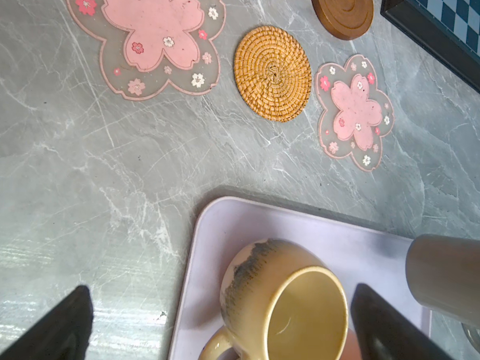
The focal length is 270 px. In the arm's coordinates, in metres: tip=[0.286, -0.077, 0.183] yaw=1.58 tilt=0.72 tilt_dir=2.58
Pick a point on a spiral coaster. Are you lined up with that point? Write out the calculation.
Spiral coaster: pixel (273, 71)
Spot straight below the gripper: (146, 228)
Error right in the image ≈ 0.138 m
Error up in the image ≈ 0.162 m
Image right, in the arm's axes = (cos(yaw), sin(yaw)) = (cos(1.58), sin(1.58)) = (-0.009, 1.000)
Image up, in the arm's axes = (-sin(yaw), cos(yaw)) = (-1.000, -0.009)
Move = error right · image right + error up · image up = 0.138 · (-0.009, 1.000) + 0.162 · (-1.000, -0.009) = (-0.163, 0.137) m
Goal = tip + move = (0.286, -0.077) + (-0.163, 0.137) = (0.123, 0.060) m
Length of the move = √((-0.163)² + 0.137²) = 0.213 m
Lined up (within 0.02 m)? 0.213 ≥ 0.02, so no
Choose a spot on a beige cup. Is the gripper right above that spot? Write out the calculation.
Beige cup: pixel (283, 309)
Spot straight below the gripper: (146, 228)
Error right in the image ≈ 0.122 m
Error up in the image ≈ -0.073 m
Image right, in the arm's axes = (cos(yaw), sin(yaw)) = (cos(1.58), sin(1.58)) = (-0.009, 1.000)
Image up, in the arm's axes = (-sin(yaw), cos(yaw)) = (-1.000, -0.009)
Move = error right · image right + error up · image up = 0.122 · (-0.009, 1.000) + (-0.073) · (-1.000, -0.009) = (0.072, 0.123) m
Goal = tip + move = (0.286, -0.077) + (0.072, 0.123) = (0.358, 0.046) m
Length of the move = √(0.072² + 0.123²) = 0.143 m
Lined up (within 0.02 m)? 0.143 ≥ 0.02, so no
